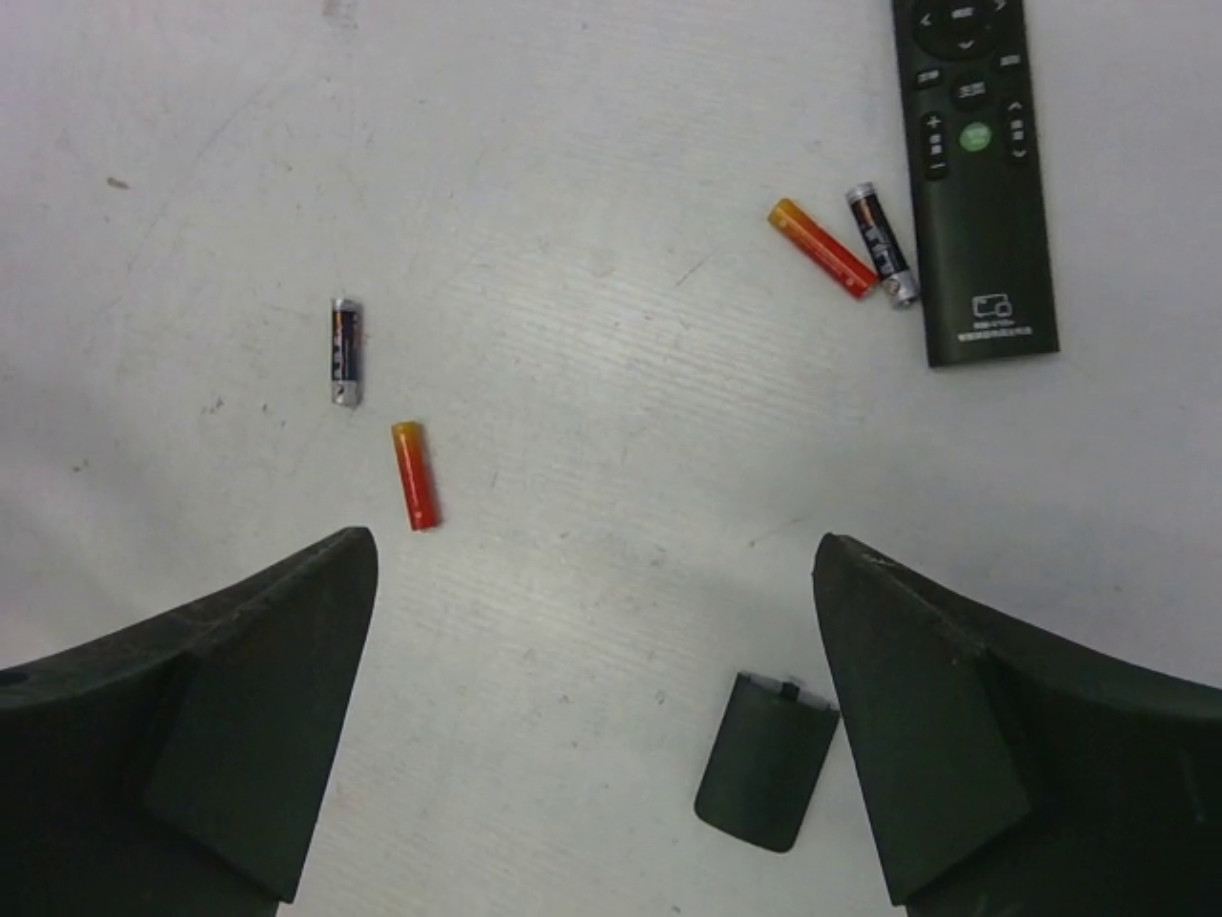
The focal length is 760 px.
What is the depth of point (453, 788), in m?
0.304
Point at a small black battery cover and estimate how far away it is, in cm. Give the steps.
Pixel: (774, 736)
Edge pixels: (738, 837), (793, 684)
Apparent span = √((793 − 738)² + (837 − 684)²) = 163 px
Real span ≈ 6.0 cm
Depth = focal length × real span ÷ apparent span = 760 × 6.0 ÷ 163 = 28.0 cm
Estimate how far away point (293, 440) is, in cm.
31.8
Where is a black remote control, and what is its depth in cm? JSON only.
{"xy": [965, 71], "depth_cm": 23.7}
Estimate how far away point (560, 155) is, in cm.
28.5
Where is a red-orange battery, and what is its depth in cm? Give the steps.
Pixel: (846, 268)
Edge pixels: (775, 205), (870, 289)
Apparent span = √((870 − 775)² + (289 − 205)²) = 127 px
Real span ≈ 4.3 cm
Depth = focal length × real span ÷ apparent span = 760 × 4.3 ÷ 127 = 25.7 cm
